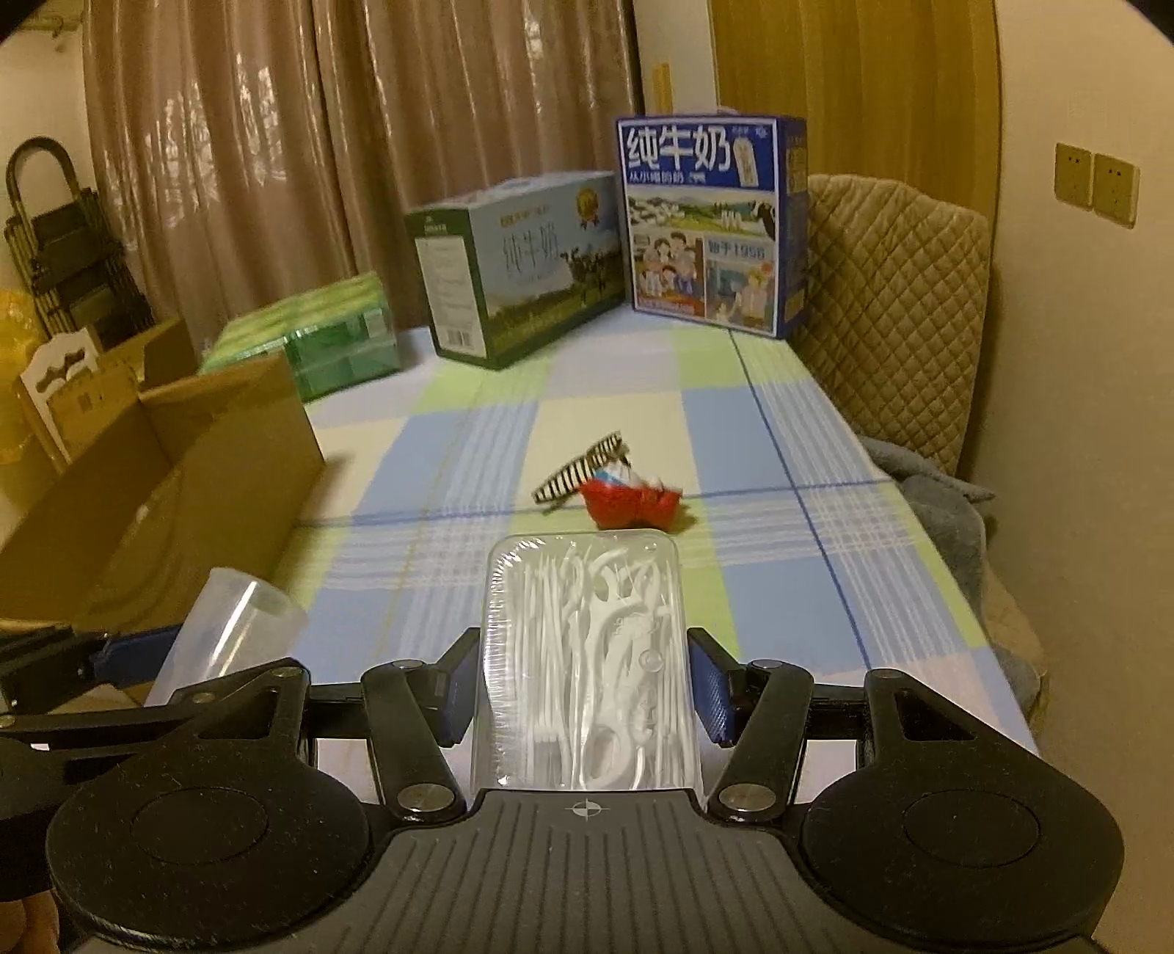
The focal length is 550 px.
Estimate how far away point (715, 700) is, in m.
0.11
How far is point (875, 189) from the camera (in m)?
0.61
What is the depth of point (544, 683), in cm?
12.1
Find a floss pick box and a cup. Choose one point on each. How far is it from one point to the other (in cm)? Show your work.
Floss pick box: at (584, 661), depth ~ 12.4 cm
Cup: at (235, 632), depth ~ 15.6 cm
Difference in the image plane ~ 11.8 cm
Depth difference = 15.6 - 12.4 = 3.2 cm
Straight-line distance = sqrt(difference in the image plane**2 + depth difference**2) = sqrt(11.8**2 + 3.2**2) = 12.2 cm
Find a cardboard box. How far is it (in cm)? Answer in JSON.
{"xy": [169, 485], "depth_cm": 27.8}
